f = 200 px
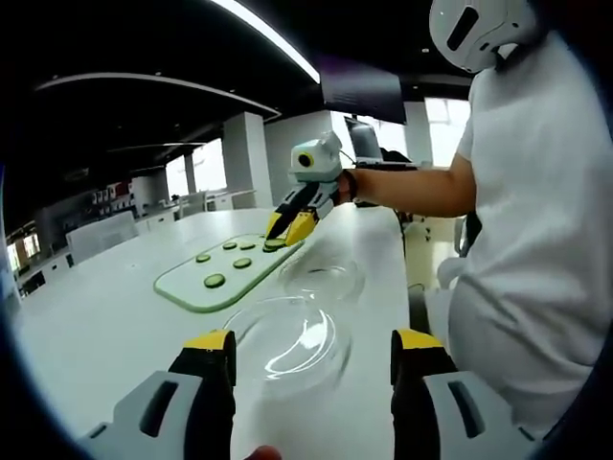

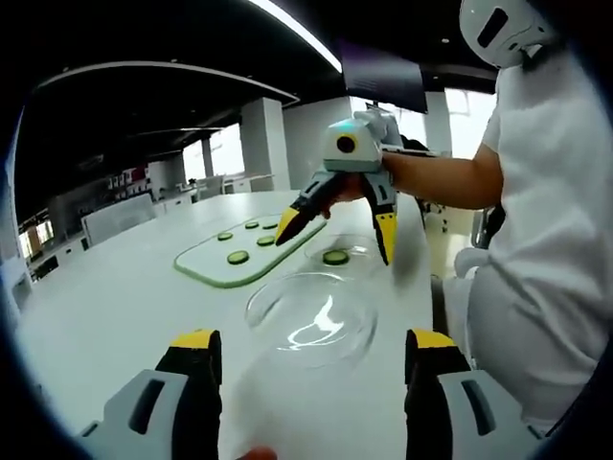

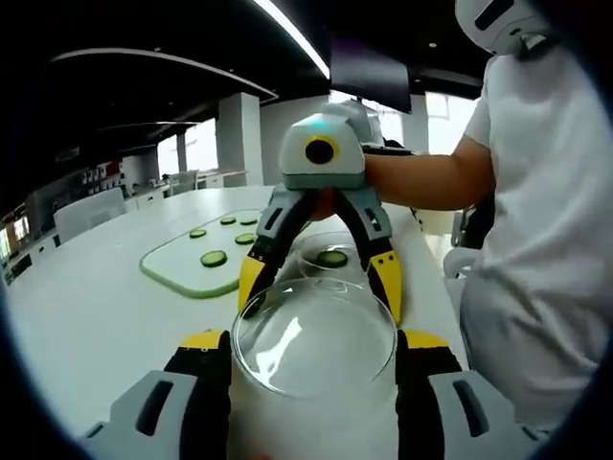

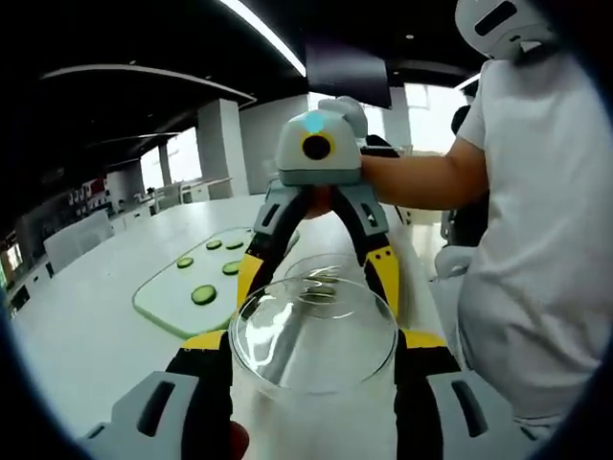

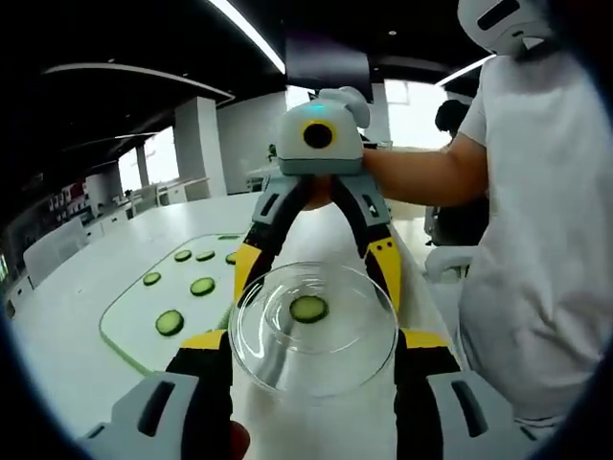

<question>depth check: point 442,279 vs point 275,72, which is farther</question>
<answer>Point 275,72.</answer>
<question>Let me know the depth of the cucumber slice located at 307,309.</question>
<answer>154 mm.</answer>
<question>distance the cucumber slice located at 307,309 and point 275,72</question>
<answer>4631 mm.</answer>
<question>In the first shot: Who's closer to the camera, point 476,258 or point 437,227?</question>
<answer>Point 476,258.</answer>
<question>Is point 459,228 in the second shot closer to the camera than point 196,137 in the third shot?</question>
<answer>Yes.</answer>
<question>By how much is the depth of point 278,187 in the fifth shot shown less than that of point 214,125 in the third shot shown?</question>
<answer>4250 mm.</answer>
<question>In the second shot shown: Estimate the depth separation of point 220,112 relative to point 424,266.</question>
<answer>3926 mm.</answer>
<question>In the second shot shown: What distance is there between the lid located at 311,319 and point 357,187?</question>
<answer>184 mm.</answer>
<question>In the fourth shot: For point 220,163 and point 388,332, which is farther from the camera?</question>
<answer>Point 220,163.</answer>
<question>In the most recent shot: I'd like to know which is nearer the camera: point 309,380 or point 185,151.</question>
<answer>Point 309,380.</answer>
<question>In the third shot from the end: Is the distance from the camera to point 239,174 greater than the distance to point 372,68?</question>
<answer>Yes.</answer>
